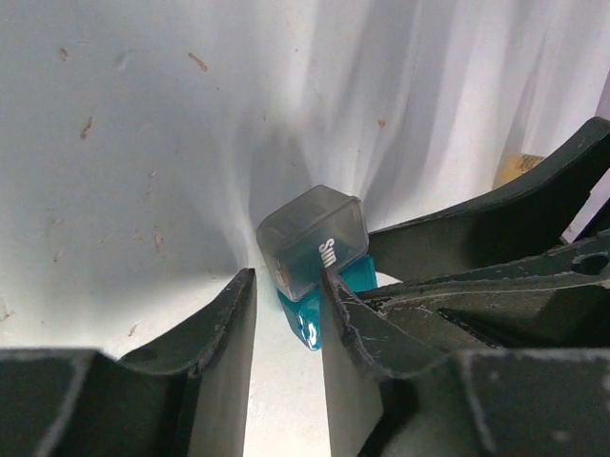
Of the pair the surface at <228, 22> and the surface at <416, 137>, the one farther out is the surface at <416, 137>.
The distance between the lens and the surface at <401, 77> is 7.7 inches.
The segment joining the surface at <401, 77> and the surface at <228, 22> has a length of 4.0 inches.
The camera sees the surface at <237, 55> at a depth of 5.0 inches.
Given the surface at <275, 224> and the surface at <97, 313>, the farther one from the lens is the surface at <275, 224>.
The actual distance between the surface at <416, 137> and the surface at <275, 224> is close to 4.3 inches.
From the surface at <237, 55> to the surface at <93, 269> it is 3.0 inches.
